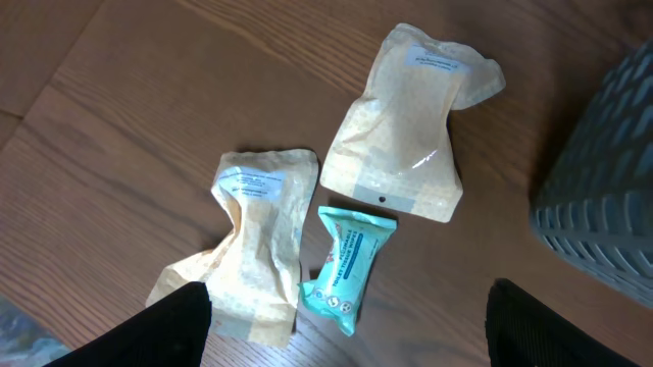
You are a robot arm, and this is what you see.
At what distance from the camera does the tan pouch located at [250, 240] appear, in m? 0.351 m.
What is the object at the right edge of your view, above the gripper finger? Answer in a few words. A dark slatted or ribbed container
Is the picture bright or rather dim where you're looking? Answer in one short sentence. The picture is rather dim, though the main items are still clear to see.
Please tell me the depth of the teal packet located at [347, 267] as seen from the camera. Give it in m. 0.341 m.
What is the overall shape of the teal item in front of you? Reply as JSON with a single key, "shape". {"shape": "roughly rectangular"}
